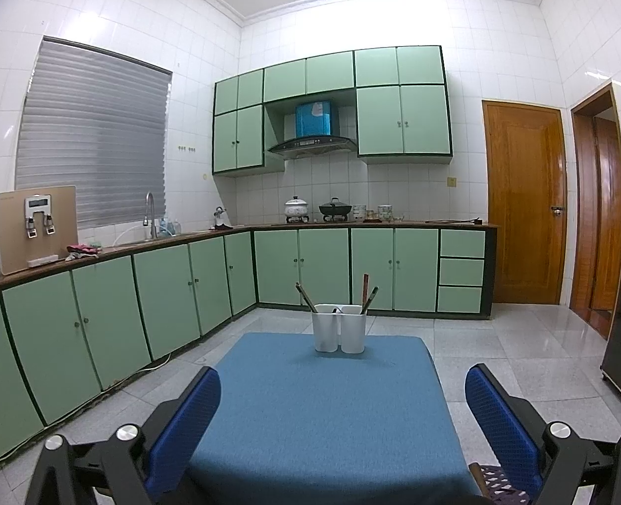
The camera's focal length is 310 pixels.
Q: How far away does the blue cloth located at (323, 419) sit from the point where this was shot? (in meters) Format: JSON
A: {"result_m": 0.54}
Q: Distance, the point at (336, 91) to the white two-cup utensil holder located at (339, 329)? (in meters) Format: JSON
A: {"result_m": 2.37}
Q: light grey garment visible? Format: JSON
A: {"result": false}
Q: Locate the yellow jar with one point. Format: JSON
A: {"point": null}
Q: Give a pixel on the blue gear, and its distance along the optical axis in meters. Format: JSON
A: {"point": null, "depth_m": null}
